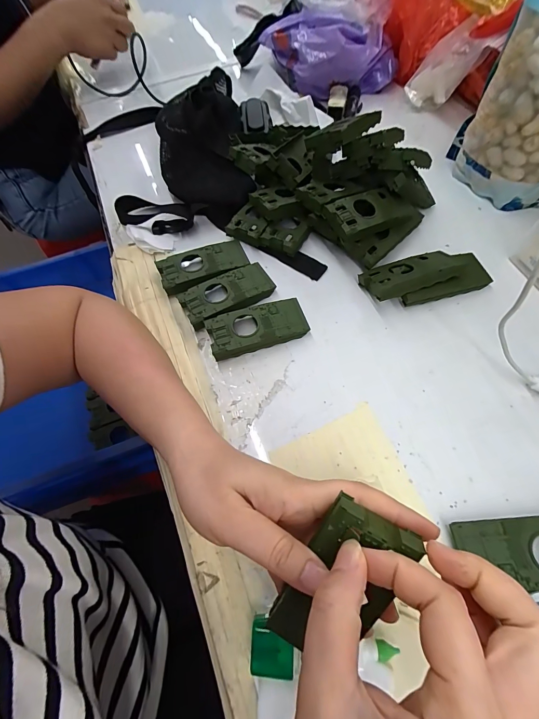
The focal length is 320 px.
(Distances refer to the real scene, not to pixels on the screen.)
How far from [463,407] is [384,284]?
5.63 inches

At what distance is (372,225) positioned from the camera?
342 mm

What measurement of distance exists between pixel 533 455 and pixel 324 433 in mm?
183

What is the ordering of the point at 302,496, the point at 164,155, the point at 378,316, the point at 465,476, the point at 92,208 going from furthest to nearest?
1. the point at 92,208
2. the point at 164,155
3. the point at 378,316
4. the point at 465,476
5. the point at 302,496

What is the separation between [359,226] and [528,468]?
276 mm

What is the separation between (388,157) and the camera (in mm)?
344

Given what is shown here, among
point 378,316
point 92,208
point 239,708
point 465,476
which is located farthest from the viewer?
point 92,208

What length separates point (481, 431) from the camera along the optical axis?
0.961ft

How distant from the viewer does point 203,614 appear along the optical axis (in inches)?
9.56

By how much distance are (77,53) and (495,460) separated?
0.874m

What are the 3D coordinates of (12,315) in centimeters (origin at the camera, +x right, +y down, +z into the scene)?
(-20.9, -3.6, 25.7)

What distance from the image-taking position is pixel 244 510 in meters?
0.173

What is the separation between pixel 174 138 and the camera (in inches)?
17.41

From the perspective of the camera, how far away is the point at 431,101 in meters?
0.514

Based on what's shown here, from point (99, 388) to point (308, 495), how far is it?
0.202m

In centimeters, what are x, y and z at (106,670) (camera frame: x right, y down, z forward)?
(-14.0, 26.6, 27.2)

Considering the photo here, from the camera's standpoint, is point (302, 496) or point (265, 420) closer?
point (302, 496)

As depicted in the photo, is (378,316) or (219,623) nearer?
(219,623)

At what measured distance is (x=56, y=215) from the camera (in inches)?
29.58

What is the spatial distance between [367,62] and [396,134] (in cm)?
24.6

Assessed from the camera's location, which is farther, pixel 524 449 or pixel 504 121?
pixel 504 121

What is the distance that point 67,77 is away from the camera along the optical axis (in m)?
0.599

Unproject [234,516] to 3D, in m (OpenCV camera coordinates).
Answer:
(-0.019, 0.084, 0.171)
